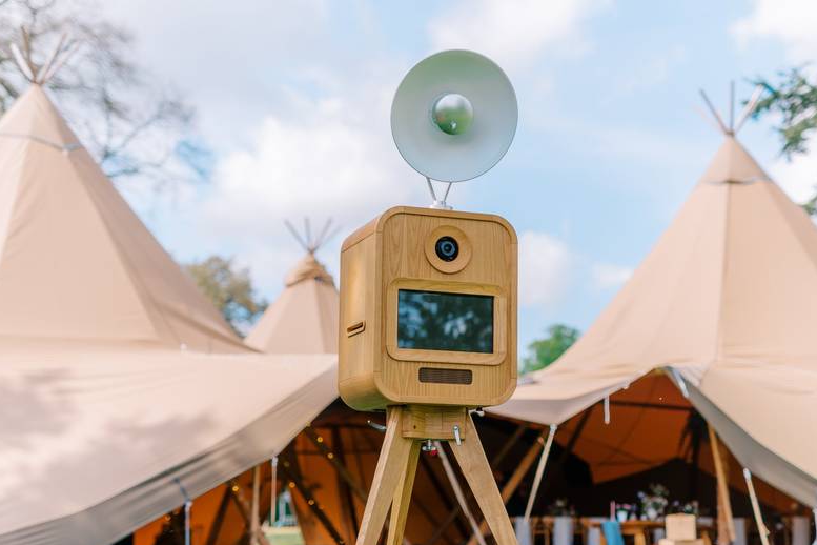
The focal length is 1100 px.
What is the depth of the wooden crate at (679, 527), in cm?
775.4
